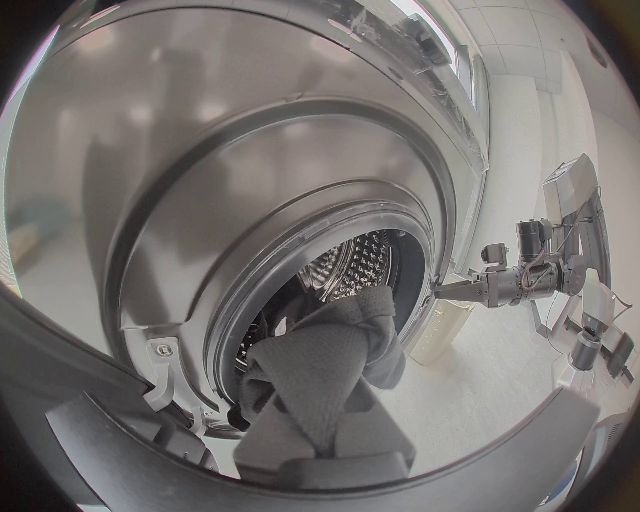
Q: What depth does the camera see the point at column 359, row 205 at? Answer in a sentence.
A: The camera sees the point at column 359, row 205 at a depth of 11.9 cm.
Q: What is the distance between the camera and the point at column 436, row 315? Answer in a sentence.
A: The z-distance from the camera to the point at column 436, row 315 is 57.3 cm.
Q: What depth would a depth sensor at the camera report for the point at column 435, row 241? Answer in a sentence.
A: The estimated depth of the point at column 435, row 241 from the camera is 22.5 cm.
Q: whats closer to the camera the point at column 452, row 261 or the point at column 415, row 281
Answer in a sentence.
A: Between the point at column 415, row 281 and the point at column 452, row 261, the nearer to the camera turns out to be the point at column 415, row 281.
